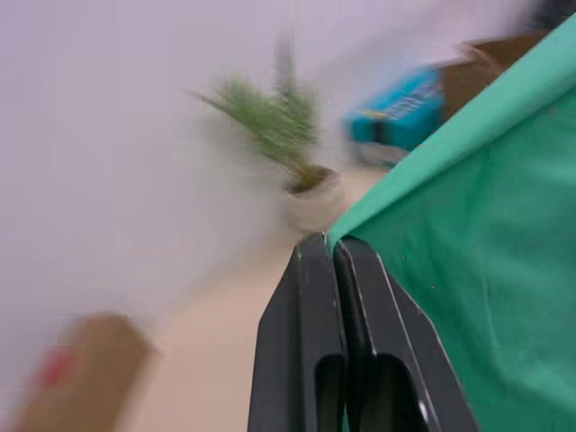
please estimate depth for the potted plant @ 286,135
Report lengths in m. 0.489
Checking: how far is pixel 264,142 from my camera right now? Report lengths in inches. 20.5
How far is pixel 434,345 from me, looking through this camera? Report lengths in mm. 61
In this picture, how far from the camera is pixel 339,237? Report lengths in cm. 8.8
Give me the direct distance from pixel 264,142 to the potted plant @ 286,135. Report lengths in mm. 45
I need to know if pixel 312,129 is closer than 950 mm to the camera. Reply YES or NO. YES
